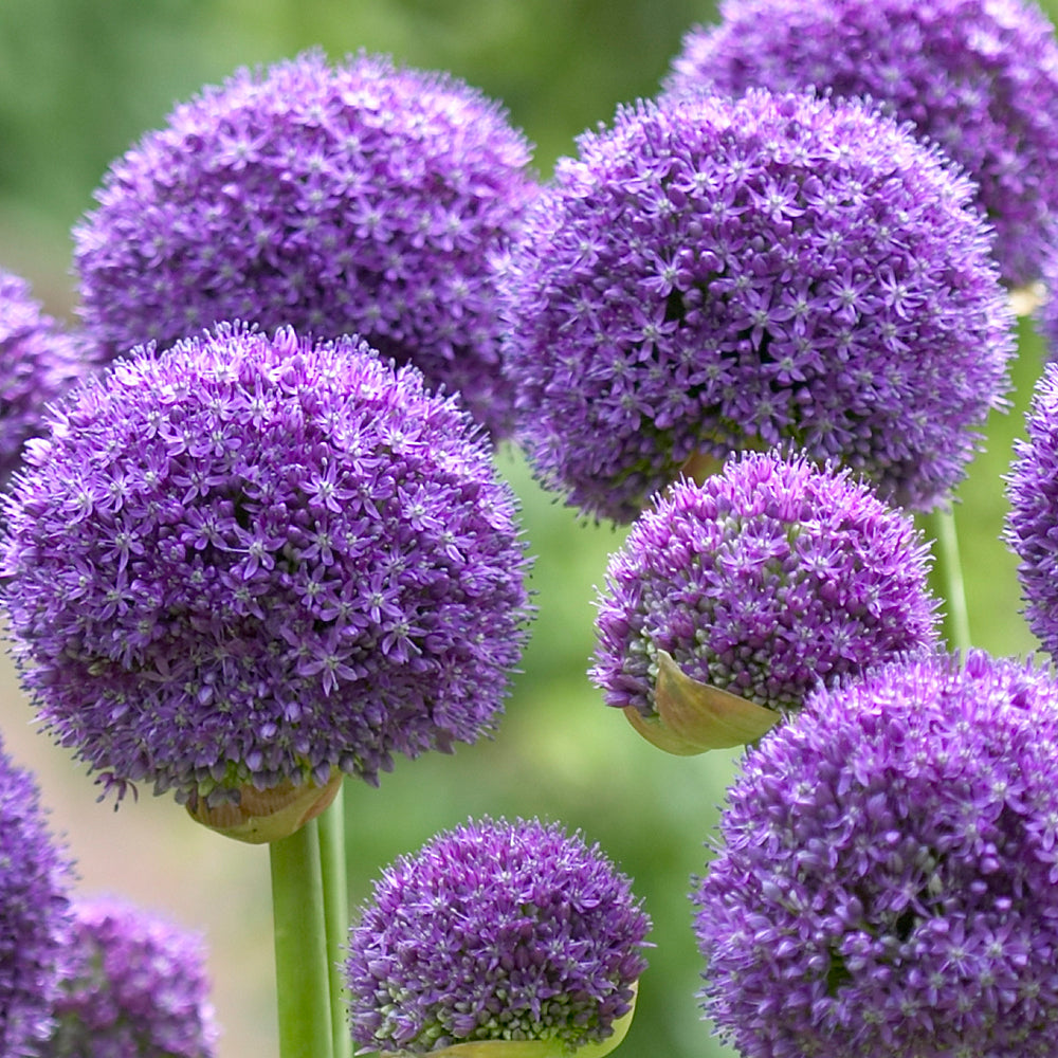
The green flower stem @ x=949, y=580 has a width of 0.7 centimeters.
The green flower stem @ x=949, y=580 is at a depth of 59.5 centimeters.
